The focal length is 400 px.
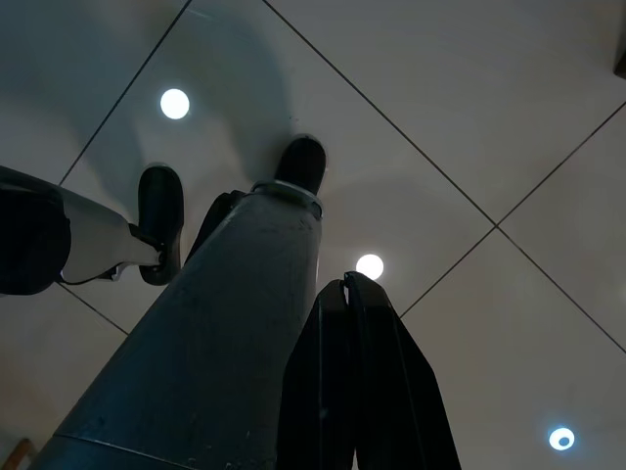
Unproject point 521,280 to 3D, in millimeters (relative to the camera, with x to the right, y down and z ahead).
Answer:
(342, 84, 646)

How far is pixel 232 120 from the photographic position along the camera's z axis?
582 mm

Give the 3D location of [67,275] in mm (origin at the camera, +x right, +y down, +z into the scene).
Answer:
(-218, 41, 352)

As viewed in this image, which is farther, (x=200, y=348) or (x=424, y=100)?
(x=424, y=100)

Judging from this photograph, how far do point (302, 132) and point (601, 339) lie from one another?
607 millimetres

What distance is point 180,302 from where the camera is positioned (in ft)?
0.416

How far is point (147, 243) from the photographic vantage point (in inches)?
19.70

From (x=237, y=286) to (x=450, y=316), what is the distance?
595mm

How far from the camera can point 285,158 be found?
57.9 centimetres

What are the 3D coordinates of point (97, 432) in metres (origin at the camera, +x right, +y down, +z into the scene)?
(-0.050, 0.047, 0.092)

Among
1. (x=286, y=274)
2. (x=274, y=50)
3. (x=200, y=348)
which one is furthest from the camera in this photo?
(x=274, y=50)

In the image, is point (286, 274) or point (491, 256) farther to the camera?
point (491, 256)

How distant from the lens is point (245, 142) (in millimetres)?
588

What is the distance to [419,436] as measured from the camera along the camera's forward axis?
6.4cm

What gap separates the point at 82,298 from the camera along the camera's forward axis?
0.656m

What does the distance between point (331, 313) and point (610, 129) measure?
2.207 ft

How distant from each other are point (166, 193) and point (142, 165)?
0.061 meters

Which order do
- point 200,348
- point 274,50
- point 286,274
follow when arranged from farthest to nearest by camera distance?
point 274,50
point 286,274
point 200,348

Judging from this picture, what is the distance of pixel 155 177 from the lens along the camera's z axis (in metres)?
0.595

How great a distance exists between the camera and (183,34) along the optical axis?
0.561 meters

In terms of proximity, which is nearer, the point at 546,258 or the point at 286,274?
the point at 286,274

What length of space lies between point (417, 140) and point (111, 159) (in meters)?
0.462

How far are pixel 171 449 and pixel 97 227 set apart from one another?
1.151ft
